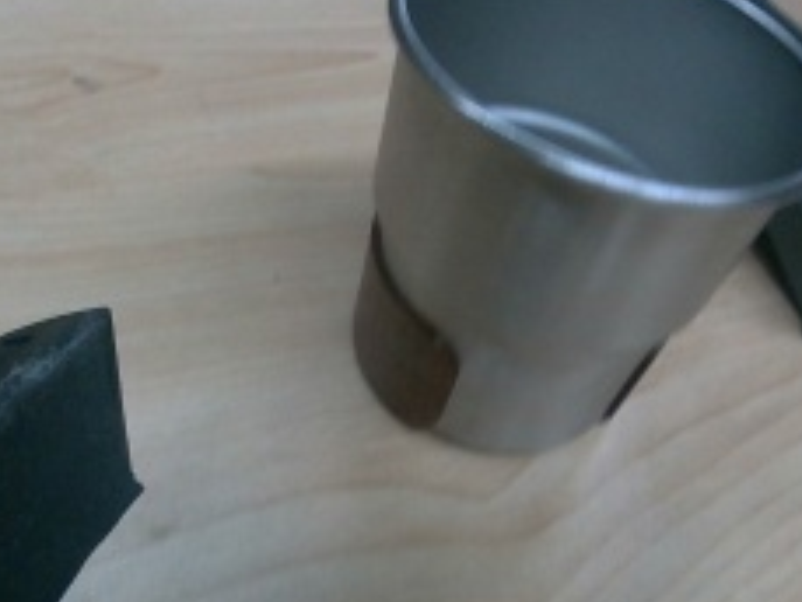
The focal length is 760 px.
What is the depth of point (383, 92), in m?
0.248
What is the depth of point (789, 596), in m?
0.163
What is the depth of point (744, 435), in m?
0.188
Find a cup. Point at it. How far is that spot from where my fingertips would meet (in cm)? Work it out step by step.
Where the fingertips would meet: pixel (485, 369), depth ≈ 11.4 cm
Cup: pixel (590, 197), depth ≈ 10.6 cm
Forward = object depth - fingertip depth = 10.6 - 11.4 = -0.8 cm
Right of the fingertips ≈ 1.4 cm
Down from the fingertips ≈ -2.4 cm
Total distance = sqrt(forward^2 + right^2 + down^2) = sqrt((-0.8)^2 + 1.4^2 + (-2.4)^2) = 2.9 cm
